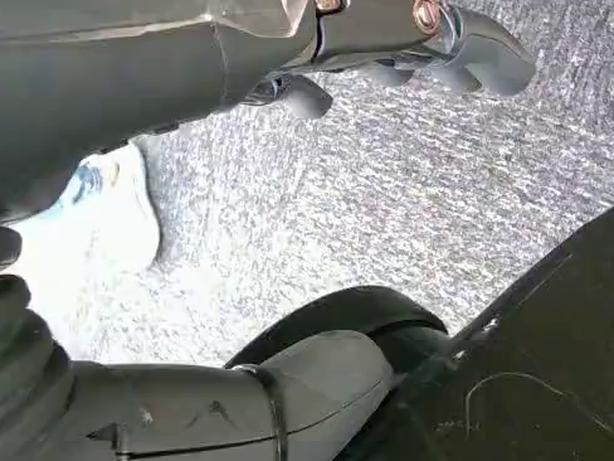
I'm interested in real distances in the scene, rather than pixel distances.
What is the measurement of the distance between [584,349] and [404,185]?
578 millimetres

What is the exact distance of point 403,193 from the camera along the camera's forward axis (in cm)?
66.7

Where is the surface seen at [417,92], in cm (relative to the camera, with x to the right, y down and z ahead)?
(13.5, -16.8, 65.1)

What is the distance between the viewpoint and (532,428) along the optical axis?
0.287 feet

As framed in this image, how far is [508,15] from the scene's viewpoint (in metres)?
0.559

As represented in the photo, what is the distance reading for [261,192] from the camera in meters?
0.874

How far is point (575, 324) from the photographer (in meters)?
0.103

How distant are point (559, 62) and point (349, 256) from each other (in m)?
0.356

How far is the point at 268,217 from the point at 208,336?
26.4 cm

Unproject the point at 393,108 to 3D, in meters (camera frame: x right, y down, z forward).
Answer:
(0.110, -0.153, 0.680)

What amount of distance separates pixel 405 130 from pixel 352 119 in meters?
0.092

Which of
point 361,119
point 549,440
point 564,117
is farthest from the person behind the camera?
point 361,119

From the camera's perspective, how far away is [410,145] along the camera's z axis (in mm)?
658

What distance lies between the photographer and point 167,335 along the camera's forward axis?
1.083m

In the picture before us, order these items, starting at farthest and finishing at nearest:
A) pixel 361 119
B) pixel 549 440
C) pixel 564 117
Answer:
pixel 361 119, pixel 564 117, pixel 549 440

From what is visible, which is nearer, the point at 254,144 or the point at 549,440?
the point at 549,440

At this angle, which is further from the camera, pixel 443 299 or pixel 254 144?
pixel 254 144

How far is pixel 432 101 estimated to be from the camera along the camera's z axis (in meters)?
0.635

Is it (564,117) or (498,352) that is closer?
(498,352)

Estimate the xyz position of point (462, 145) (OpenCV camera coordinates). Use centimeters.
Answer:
(17.8, -9.7, 60.5)

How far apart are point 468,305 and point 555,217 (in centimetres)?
14.0

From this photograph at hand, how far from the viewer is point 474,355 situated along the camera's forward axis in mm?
101

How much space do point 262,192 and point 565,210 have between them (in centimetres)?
48.2
